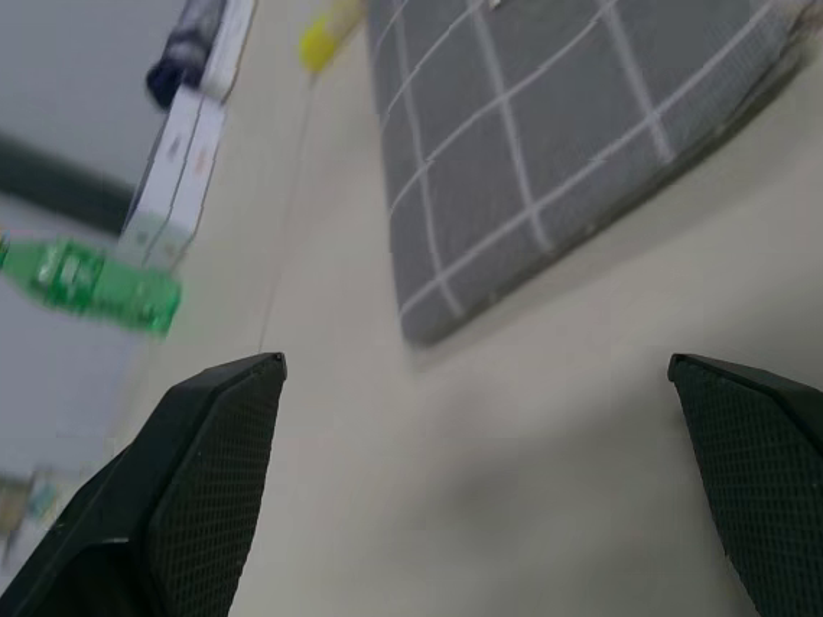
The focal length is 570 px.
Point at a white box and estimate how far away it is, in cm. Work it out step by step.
Position in the image: (155, 195)
Edge pixels: (146, 171), (178, 183)
Size in pixels = √((178 - 146)² + (183 - 171)²) = 34 px
Real size ≈ 3.0 cm
Depth = focal length · real size / size in pixels = 570 · 3.0 / 34 = 50.3 cm
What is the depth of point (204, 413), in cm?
7.0
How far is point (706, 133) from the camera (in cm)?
11.2
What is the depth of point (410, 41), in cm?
20.5
